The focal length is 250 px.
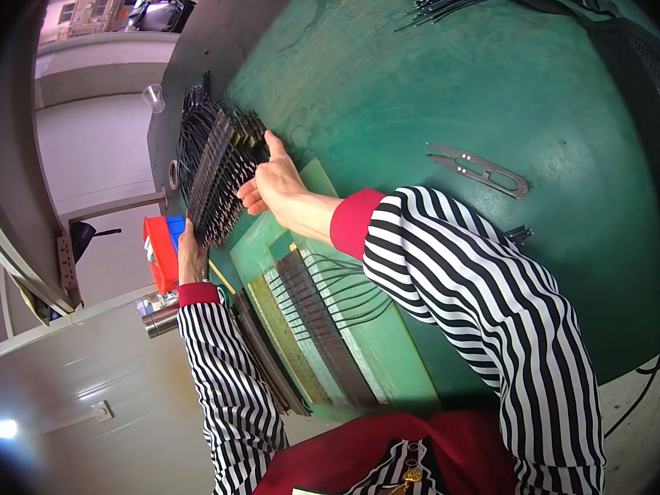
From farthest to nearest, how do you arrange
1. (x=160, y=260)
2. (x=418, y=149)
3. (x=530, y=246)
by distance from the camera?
(x=160, y=260) > (x=418, y=149) > (x=530, y=246)

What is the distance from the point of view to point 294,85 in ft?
0.968

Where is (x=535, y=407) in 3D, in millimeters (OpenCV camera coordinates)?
(133, 105, 98)

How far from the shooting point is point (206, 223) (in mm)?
437

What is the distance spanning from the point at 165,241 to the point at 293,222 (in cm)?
50.4

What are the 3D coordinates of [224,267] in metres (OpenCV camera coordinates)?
(-0.236, 0.043, 0.535)

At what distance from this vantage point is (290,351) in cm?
42.3

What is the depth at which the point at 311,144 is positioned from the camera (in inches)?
11.95

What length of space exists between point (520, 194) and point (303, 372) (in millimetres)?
426

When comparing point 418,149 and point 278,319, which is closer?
point 418,149

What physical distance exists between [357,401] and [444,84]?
0.435m

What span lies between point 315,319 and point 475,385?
0.790 ft

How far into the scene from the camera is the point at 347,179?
28.2 cm

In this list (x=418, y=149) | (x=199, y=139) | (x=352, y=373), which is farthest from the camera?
(x=199, y=139)

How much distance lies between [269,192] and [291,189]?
24mm

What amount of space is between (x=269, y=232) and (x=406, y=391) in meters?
0.310

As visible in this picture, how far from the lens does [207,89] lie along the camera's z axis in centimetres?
43.9

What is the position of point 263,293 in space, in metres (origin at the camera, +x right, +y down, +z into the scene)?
(-0.117, 0.081, 0.434)

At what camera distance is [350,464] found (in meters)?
0.191

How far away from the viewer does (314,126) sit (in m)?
0.295

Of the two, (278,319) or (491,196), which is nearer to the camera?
(491,196)

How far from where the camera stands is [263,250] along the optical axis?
0.414m

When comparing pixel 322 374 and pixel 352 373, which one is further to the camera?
pixel 322 374
